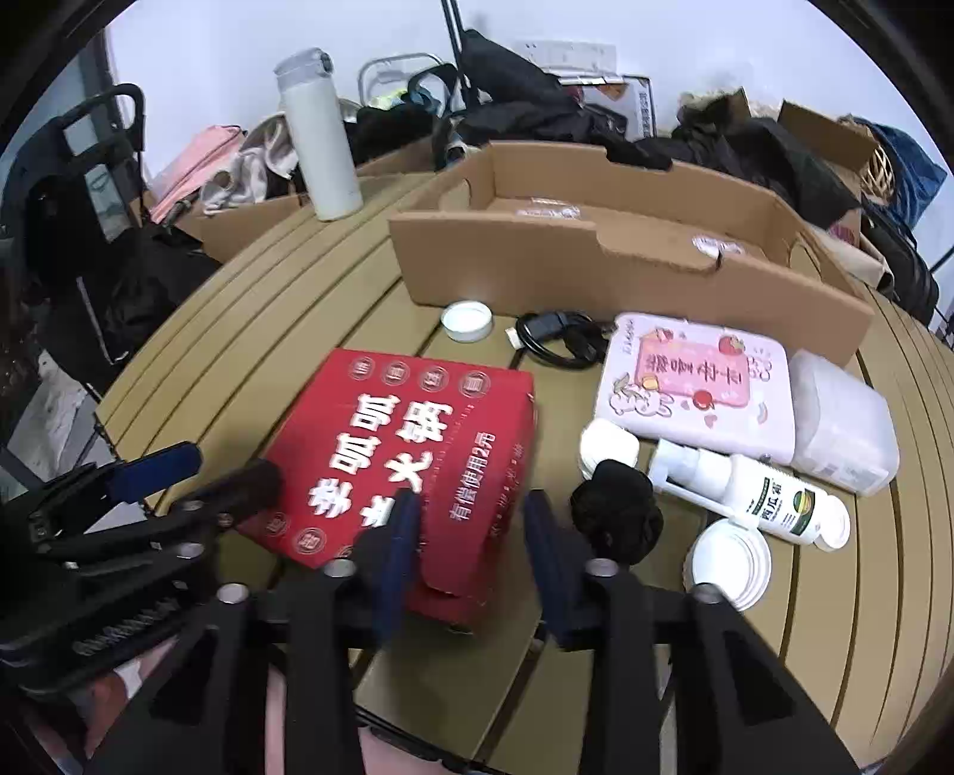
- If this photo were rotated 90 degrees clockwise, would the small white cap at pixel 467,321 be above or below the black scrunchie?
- above
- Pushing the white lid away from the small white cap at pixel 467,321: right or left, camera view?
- right
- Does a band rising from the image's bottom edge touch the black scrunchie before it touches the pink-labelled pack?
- yes
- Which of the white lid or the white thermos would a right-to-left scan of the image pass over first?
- the white lid
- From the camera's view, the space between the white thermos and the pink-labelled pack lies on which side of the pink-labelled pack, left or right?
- left
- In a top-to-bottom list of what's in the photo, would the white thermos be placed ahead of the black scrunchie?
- yes
